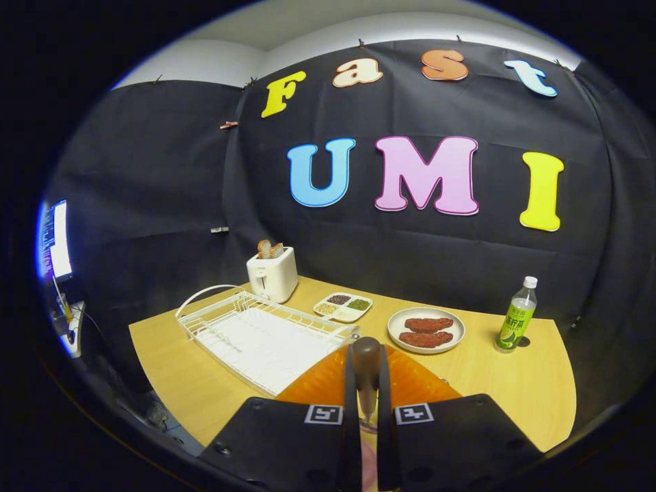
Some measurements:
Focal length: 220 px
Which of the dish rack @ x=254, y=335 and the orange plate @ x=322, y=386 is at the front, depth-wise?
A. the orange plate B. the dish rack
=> A
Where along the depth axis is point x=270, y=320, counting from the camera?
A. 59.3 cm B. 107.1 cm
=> A
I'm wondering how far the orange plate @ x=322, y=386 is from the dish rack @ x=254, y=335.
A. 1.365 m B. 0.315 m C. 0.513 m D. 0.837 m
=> C
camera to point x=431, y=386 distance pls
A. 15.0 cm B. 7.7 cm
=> B
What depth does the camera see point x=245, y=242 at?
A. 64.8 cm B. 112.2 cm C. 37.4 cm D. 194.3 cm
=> B
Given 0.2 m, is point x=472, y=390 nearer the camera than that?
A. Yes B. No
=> B
